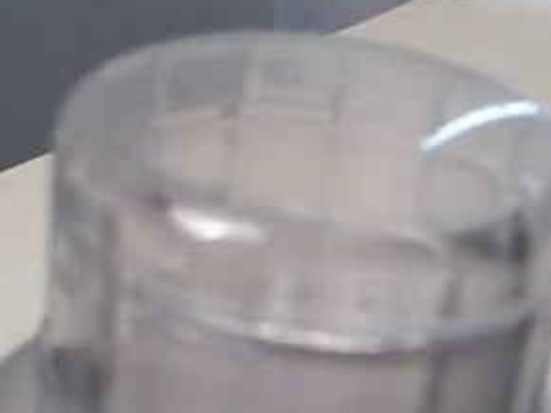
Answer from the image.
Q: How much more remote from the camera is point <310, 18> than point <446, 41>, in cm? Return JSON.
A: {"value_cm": 57.1}
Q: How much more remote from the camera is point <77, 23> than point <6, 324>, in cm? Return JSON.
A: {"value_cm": 55.2}
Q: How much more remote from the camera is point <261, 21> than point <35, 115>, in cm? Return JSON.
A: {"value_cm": 22.8}
